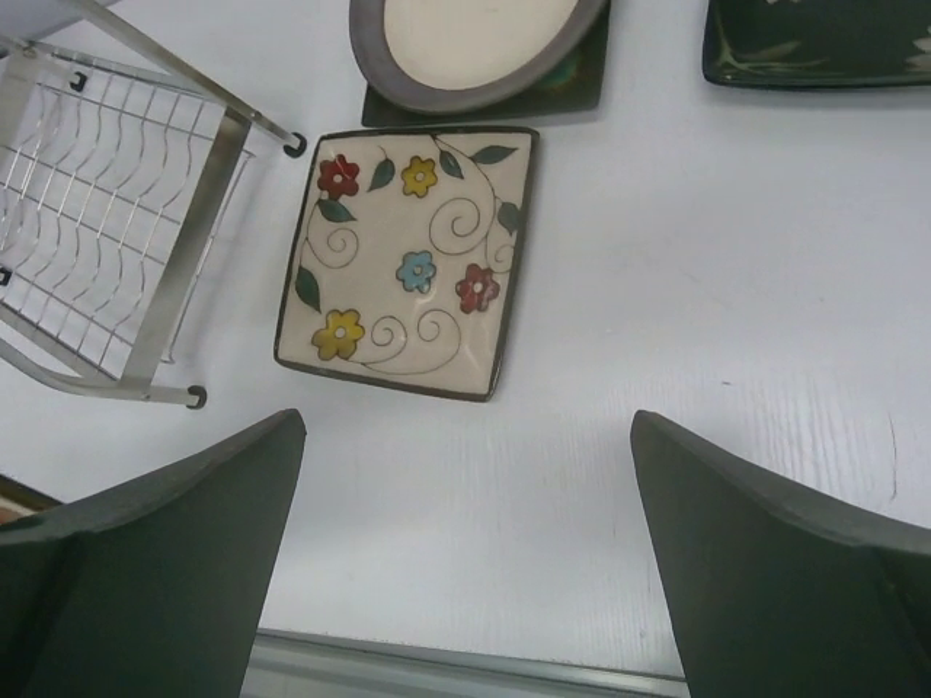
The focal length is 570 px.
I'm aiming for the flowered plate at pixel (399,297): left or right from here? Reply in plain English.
In this image, the flowered plate at pixel (399,297) sits on the gripper's left.
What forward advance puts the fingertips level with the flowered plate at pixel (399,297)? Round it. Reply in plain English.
For the fingertips to be even with the flowered plate at pixel (399,297), the arm must advance 0.25 m.
